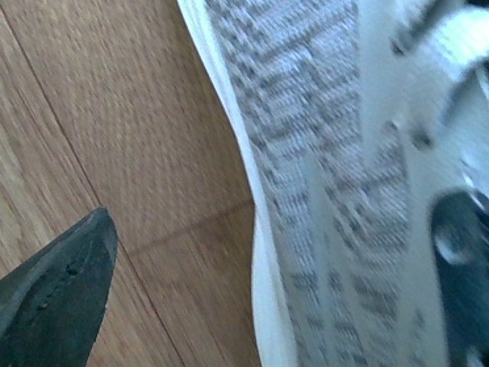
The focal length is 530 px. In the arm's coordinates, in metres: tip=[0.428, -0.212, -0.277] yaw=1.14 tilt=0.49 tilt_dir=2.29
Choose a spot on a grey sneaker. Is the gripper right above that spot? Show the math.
Grey sneaker: at (291, 96)
Spot straight below the gripper: (323, 226)
Offset right in the image ≈ -0.007 m
Offset up in the image ≈ 0.025 m
Image right, in the arm's axes = (cos(yaw), sin(yaw)) = (cos(1.14), sin(1.14)) = (0.418, 0.909)
Image up, in the arm's axes = (-sin(yaw), cos(yaw)) = (-0.909, 0.418)
Move = offset right × image right + offset up × image up = -0.007 × (0.418, 0.909) + 0.025 × (-0.909, 0.418) = (-0.026, 0.004) m
New position = tip + move = (0.428, -0.212) + (-0.026, 0.004) = (0.402, -0.208) m
Length of the move = √((-0.026)² + 0.004²) = 0.026 m
Lined up (within 0.02 m)? 0.026 ≥ 0.02, so no
